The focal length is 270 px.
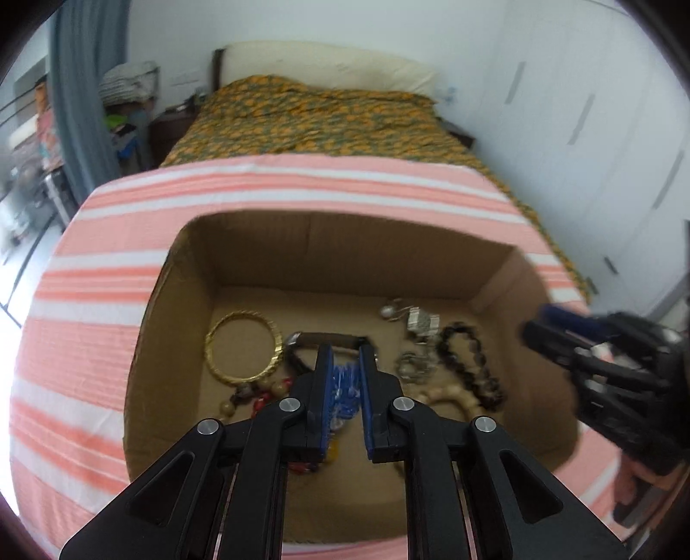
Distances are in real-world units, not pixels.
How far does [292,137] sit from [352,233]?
1.261m

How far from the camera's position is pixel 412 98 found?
167.0 cm

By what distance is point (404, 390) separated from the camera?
20.6 centimetres

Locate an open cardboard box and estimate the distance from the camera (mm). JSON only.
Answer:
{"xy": [337, 254], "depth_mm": 218}

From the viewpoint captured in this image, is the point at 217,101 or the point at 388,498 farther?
the point at 217,101

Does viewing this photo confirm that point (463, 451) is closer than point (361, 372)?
Yes

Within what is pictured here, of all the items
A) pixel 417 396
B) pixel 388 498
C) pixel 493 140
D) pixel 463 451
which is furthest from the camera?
pixel 493 140

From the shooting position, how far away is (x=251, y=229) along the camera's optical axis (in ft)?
0.618

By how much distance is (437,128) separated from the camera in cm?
169.2

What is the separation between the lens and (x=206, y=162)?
0.393 metres

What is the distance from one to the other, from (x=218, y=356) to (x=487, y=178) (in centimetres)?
153.6

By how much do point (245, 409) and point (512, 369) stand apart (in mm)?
241

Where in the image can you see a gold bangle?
(244, 349)

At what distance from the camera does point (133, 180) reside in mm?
351

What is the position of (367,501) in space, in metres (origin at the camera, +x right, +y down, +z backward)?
(0.018, 0.162, -0.149)

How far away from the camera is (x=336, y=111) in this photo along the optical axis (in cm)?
149.9

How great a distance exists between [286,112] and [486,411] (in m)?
1.781

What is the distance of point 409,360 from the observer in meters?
0.228

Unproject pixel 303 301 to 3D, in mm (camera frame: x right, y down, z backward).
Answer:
(-37, 15, -249)

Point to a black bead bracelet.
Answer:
(472, 364)
